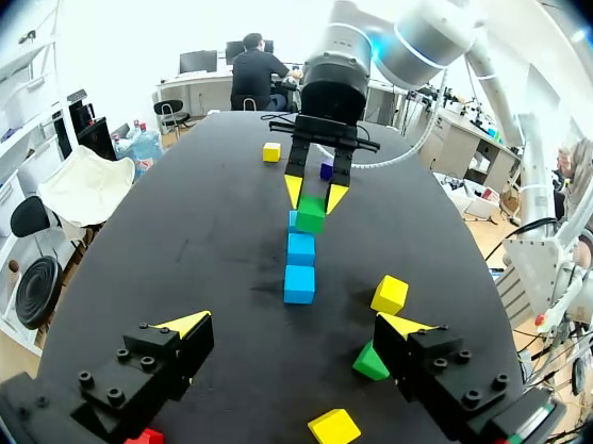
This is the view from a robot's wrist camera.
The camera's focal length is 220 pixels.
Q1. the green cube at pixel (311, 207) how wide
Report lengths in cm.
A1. 3.1 cm

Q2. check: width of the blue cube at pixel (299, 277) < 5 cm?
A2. yes

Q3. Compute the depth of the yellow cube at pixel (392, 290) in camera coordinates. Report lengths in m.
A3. 0.220 m

